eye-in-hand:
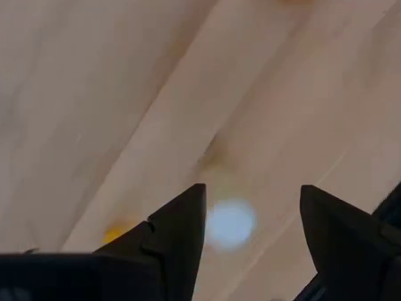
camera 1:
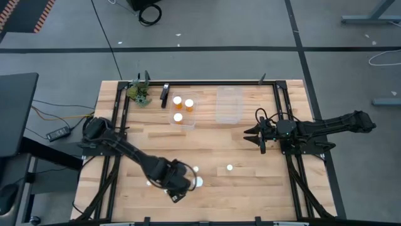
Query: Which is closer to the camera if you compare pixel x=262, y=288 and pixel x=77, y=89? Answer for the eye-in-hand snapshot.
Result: pixel x=77, y=89
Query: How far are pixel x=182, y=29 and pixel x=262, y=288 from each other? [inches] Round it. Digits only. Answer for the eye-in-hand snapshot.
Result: 9
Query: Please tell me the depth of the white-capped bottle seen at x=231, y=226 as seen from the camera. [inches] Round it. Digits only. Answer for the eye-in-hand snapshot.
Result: 10
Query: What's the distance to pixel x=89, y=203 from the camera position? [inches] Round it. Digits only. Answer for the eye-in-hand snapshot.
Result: 9
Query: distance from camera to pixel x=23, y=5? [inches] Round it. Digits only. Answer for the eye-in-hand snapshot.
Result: 7
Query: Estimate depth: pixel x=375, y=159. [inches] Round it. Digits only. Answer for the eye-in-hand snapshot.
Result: 9
